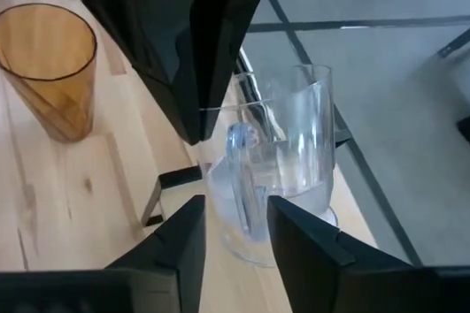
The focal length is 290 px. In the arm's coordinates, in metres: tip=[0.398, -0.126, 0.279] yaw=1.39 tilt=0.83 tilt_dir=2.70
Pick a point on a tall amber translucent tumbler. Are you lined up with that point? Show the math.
Tall amber translucent tumbler: pixel (39, 39)
Where the gripper would land if it went straight down: (161, 266)
Gap right in the image ≈ -0.155 m
Gap up in the image ≈ 0.205 m
Image right, in the arm's axes = (cos(yaw), sin(yaw)) = (cos(1.39), sin(1.39)) = (0.180, 0.984)
Image up, in the arm's axes = (-sin(yaw), cos(yaw)) = (-0.984, 0.180)
Move = gap right · image right + gap up · image up = -0.155 · (0.180, 0.984) + 0.205 · (-0.984, 0.180) = (-0.230, -0.116) m
New position = tip + move = (0.398, -0.126) + (-0.230, -0.116) = (0.168, -0.242) m
Length of the move = √((-0.230)² + (-0.116)²) = 0.258 m
Lined up (within 0.02 m)? 0.258 ≥ 0.02, so no
